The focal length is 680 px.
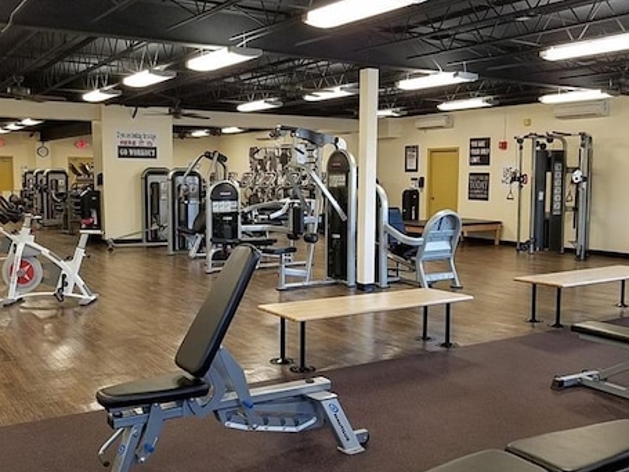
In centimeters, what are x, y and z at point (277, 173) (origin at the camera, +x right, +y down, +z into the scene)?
(-67, -111, 1214)

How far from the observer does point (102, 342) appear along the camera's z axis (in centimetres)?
525

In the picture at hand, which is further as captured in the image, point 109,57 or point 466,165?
point 466,165

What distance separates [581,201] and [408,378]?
26.3 ft

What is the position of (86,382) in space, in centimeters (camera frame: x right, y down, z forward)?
(-143, 92, 421)

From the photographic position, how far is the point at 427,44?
25.4 feet

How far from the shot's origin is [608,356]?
16.1ft

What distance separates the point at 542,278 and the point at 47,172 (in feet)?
43.8

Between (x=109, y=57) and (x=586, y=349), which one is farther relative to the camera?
(x=109, y=57)

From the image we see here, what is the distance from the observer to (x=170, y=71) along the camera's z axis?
835cm

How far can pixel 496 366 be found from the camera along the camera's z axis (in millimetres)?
4651

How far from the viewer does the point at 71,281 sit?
681cm

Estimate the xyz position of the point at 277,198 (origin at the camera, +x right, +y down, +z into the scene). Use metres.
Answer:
(-0.68, -0.68, 12.31)

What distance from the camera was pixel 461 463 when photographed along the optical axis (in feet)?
7.03

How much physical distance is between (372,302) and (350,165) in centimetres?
301

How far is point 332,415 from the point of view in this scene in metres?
3.15

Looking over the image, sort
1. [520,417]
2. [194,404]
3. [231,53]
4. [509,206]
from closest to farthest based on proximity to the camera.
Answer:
1. [194,404]
2. [520,417]
3. [231,53]
4. [509,206]

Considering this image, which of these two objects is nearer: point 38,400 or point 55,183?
point 38,400

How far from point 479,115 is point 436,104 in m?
0.94

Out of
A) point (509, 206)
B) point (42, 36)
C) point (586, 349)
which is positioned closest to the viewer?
point (586, 349)

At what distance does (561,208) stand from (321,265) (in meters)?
4.52

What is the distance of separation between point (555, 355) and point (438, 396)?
138 cm

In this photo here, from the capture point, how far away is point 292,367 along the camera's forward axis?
4.57m
